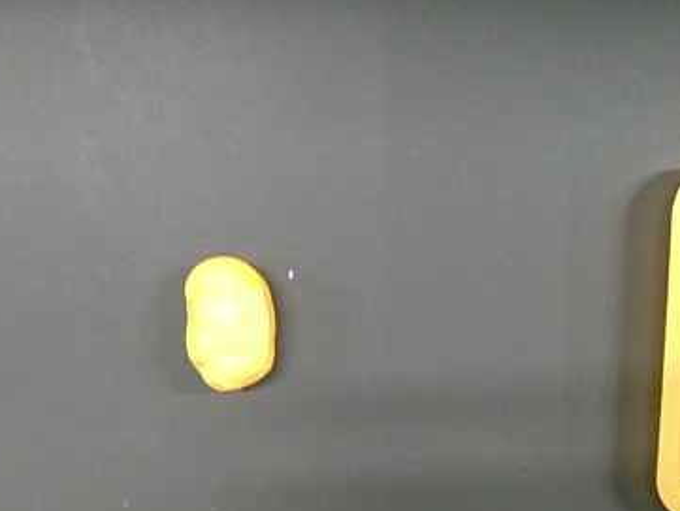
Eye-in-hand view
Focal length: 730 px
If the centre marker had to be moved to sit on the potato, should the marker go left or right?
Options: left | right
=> left
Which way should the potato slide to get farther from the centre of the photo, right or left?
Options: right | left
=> left
